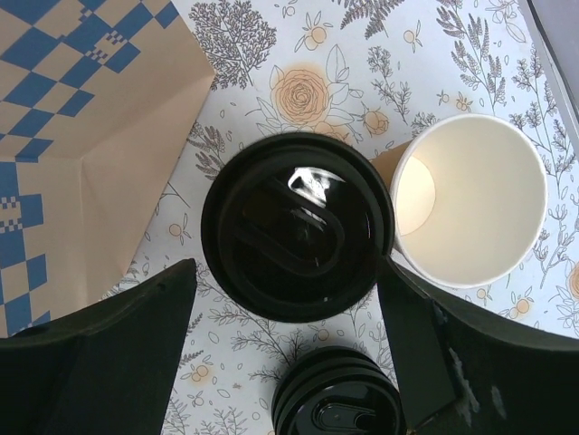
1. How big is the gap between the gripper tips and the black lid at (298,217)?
0.021 m
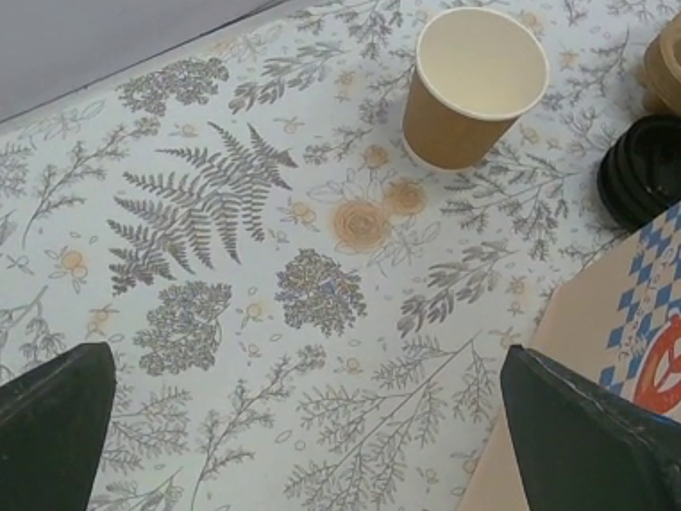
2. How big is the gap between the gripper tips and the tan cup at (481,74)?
0.393 m
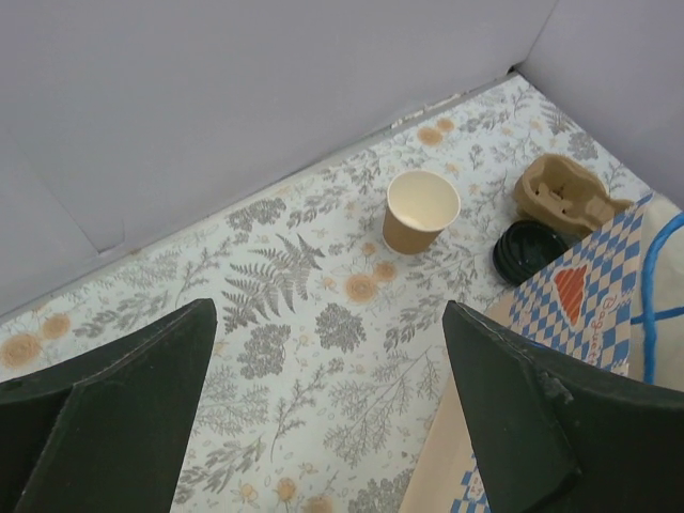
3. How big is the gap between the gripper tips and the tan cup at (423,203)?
0.414 m
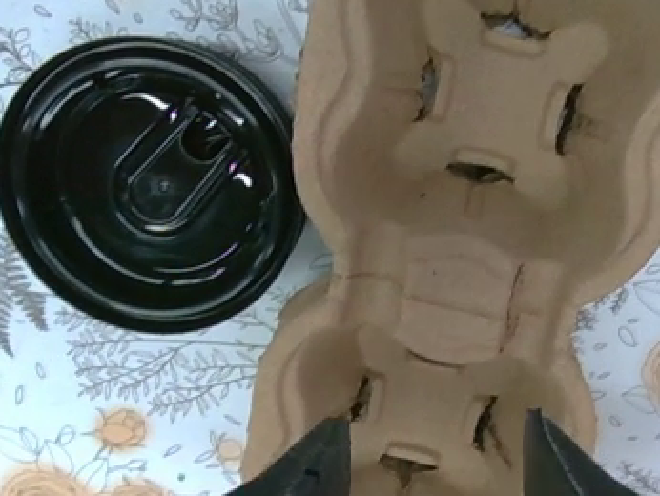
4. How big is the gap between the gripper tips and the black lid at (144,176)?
0.146 m
